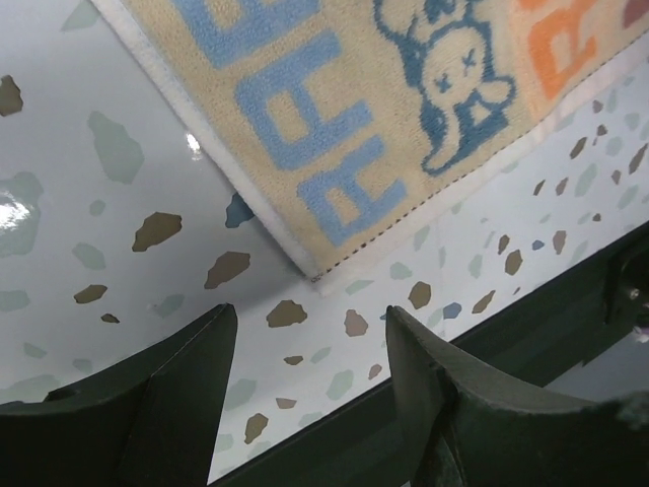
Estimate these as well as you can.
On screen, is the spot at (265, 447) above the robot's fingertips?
No

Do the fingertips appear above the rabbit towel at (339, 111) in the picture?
No

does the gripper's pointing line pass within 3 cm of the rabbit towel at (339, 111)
No

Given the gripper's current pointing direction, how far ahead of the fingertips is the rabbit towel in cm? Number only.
5.6

